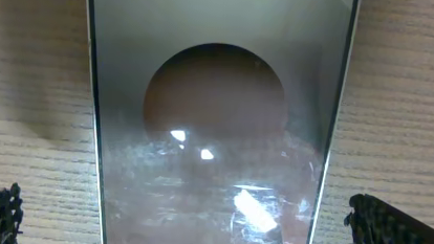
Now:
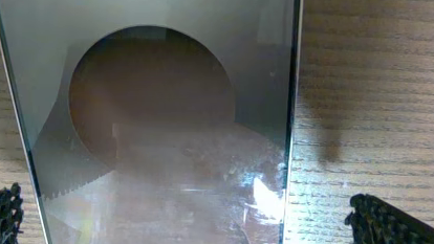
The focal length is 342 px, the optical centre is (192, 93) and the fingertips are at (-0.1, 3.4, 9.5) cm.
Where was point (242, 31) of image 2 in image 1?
[303, 56]
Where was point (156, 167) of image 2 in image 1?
[210, 164]
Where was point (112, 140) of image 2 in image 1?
[175, 139]
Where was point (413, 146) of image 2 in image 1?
[424, 159]
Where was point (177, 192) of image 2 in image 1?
[225, 187]
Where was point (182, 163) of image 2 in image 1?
[234, 163]
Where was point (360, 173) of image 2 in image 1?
[379, 180]
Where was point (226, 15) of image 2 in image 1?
[291, 41]
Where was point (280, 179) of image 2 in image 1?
[315, 181]
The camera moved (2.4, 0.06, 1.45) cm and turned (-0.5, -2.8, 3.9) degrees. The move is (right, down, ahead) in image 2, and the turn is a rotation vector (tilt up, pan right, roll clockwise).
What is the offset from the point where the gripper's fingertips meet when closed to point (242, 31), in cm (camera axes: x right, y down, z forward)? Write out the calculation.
Match in image 1: (303, 56)
Lens distortion: small
Without the rotation = (303, 56) rotated by (0.5, 2.8, -3.9) degrees = (319, 44)
Disparity in x = 319 - 242 = 77 px
Pixels from centre = 319 - 192 = 127 px
Depth = (focal length × move right - pixels from centre × move ahead) / disparity = (342 × 2.4 - 127 × 1.45) / 77 = (820.8 - 184.15) / 77 = 636.65 / 77 = 8.3 cm
Right of the camera = (x - centre x) × depth / focal length = (242 - 192) × 8.3 / 342 = 1.2 cm
Down from the camera = (y - centre y) × depth / focal length = (31 - 93) × 8.3 / 342 = -1.5 cm
From the fingertips = (right, down, depth) - fingertips = (1.2, -1.5, 8.3) - (-0.1, 3.4, 9.5) = (1.3, -4.9, -1.2) cm
If I closed now, would that point be between the fingertips? no
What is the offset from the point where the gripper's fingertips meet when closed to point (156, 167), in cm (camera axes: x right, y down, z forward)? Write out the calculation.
Match in image 1: (210, 164)
Lens distortion: small
Without the rotation = (210, 164) rotated by (0.5, 2.8, -3.9) degrees = (231, 159)
Disparity in x = 231 - 156 = 75 px
Pixels from centre = 231 - 192 = 39 px
Depth = (focal length × move right - pixels from centre × move ahead) / disparity = (342 × 2.4 - 39 × 1.45) / 75 = (820.8 - 56.55) / 75 = 764.25 / 75 = 10.2 cm
Right of the camera = (x - centre x) × depth / focal length = (156 - 192) × 10.2 / 342 = -1.1 cm
Down from the camera = (y - centre y) × depth / focal length = (167 - 93) × 10.2 / 342 = 2.2 cm
From the fingertips = (right, down, depth) - fingertips = (-1.1, 2.2, 10.2) - (-0.1, 3.4, 9.5) = (-1.0, -1.2, 0.7) cm
If I closed now, would that point be between the fingertips? maybe
